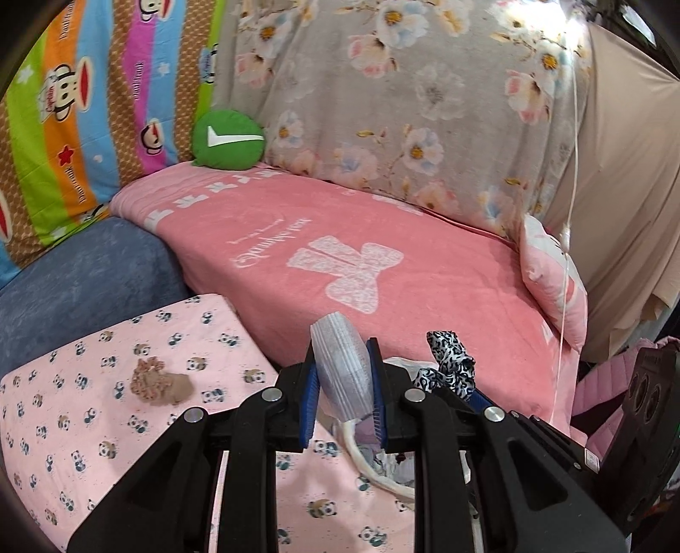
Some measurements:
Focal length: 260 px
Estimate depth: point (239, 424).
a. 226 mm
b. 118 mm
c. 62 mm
c.
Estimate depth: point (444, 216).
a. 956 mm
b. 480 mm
a.
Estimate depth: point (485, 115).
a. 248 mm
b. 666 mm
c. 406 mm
b.
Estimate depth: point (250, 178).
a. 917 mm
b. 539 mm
a.
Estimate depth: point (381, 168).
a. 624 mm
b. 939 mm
b.
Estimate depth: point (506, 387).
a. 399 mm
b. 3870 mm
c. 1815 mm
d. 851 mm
a.
